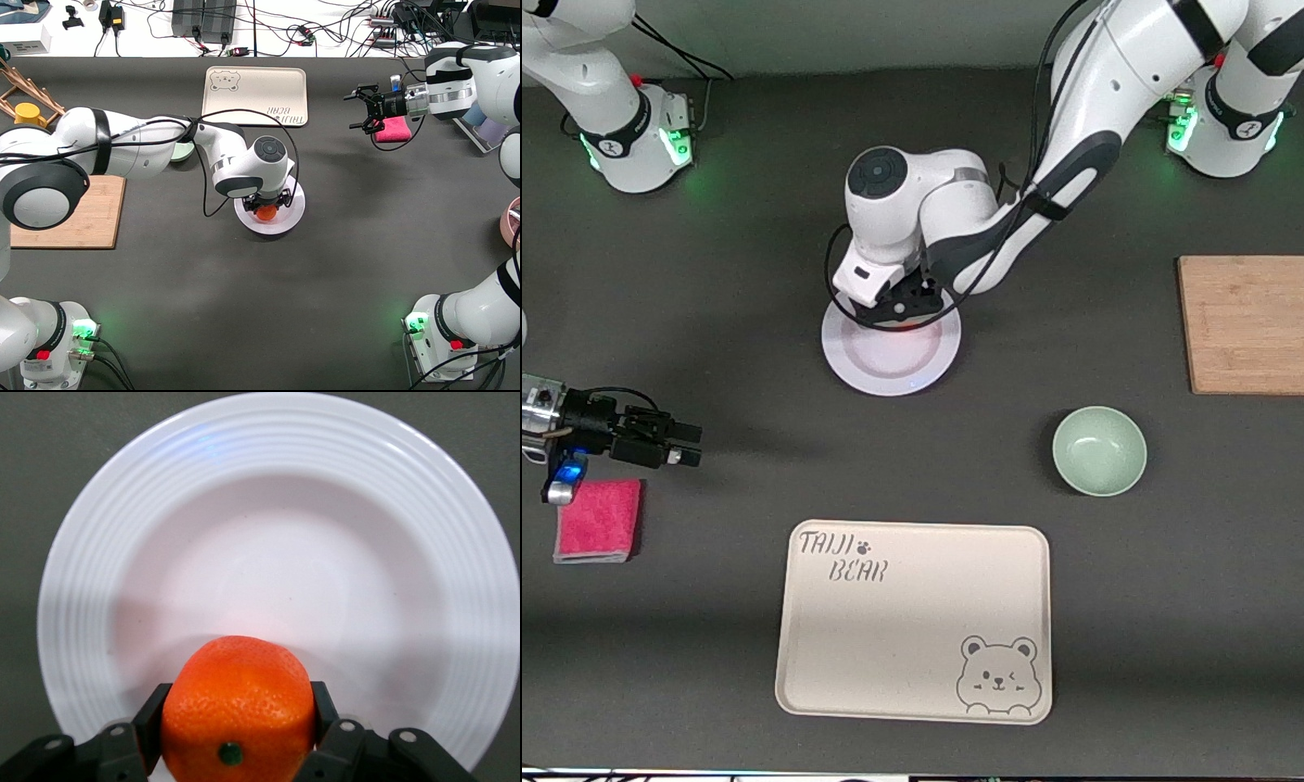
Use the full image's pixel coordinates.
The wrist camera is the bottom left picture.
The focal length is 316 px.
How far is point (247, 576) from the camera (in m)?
0.165
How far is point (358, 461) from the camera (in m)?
0.141
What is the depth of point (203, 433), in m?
0.136
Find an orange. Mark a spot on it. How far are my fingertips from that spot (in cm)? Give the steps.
Where the fingertips would meet: pixel (242, 709), depth ≈ 16.4 cm
Orange: pixel (238, 706), depth ≈ 11.0 cm
Forward = object depth - fingertip depth = 11.0 - 16.4 = -5.4 cm
Right of the fingertips ≈ 0.2 cm
Down from the fingertips ≈ -2.2 cm
Distance = √(forward² + right² + down²) = √((-5.4)² + 0.2² + (-2.2)²) = 5.8 cm
